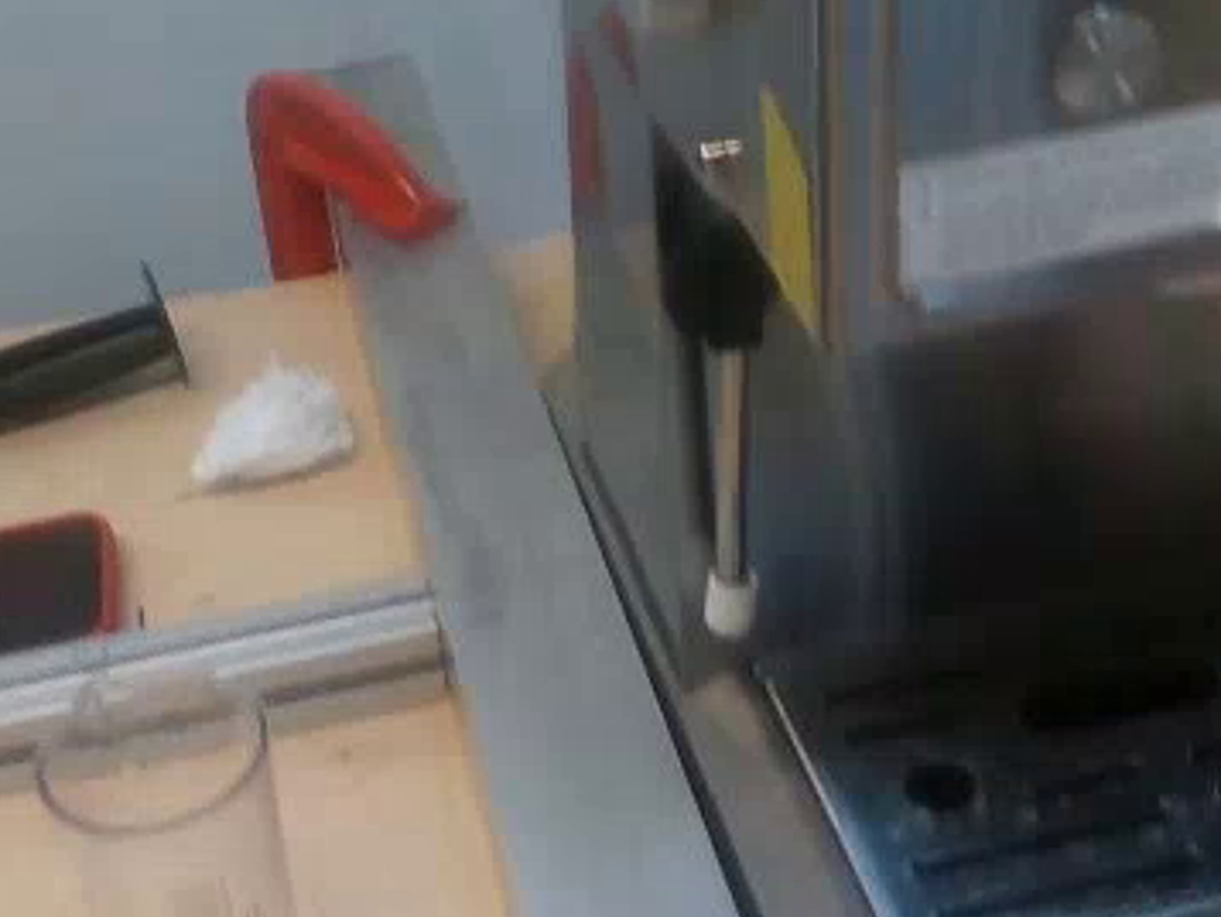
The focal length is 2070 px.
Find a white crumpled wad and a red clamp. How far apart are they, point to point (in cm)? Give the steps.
White crumpled wad: at (275, 425), depth: about 73.0 cm
Red clamp: at (326, 165), depth: about 79.9 cm
Gap in the image plane: about 10.2 cm
Depth gap = 79.9 - 73.0 = 6.9 cm
Straight-line distance = sqrt(gap in the image plane^2 + depth gap^2) = sqrt(10.2^2 + 6.9^2) = 12.3 cm
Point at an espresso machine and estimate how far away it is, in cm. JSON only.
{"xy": [1099, 261], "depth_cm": 37.0}
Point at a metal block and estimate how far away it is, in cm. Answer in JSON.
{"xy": [514, 603], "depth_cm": 59.0}
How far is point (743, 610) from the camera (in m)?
0.527
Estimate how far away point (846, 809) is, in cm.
50.6
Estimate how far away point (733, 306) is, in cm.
47.6
